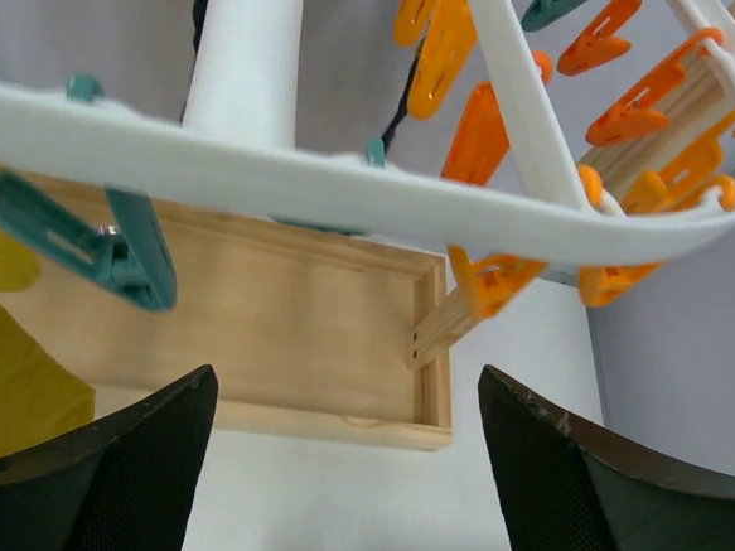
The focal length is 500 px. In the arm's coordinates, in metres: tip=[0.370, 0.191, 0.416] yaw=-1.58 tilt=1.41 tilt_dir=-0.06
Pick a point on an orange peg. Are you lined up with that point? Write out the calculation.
Orange peg: pixel (633, 119)
Where the gripper would land if lowered vertically: (241, 527)
Error right in the picture ≈ 0.155 m
Error up in the picture ≈ 0.158 m
Picture right, in the arm's axes = (cos(yaw), sin(yaw)) = (cos(-1.58), sin(-1.58)) = (-0.009, -1.000)
Picture up, in the arm's axes = (-sin(yaw), cos(yaw)) = (1.000, -0.009)
Move = error right · picture right + error up · picture up = 0.155 · (-0.009, -1.000) + 0.158 · (1.000, -0.009) = (0.157, -0.156) m
Target = tip + move = (0.370, 0.191) + (0.157, -0.156) = (0.527, 0.035) m
Length of the move = √(0.157² + (-0.156)²) = 0.221 m
Lined up (within 0.02 m)? 0.221 ≥ 0.02, so no
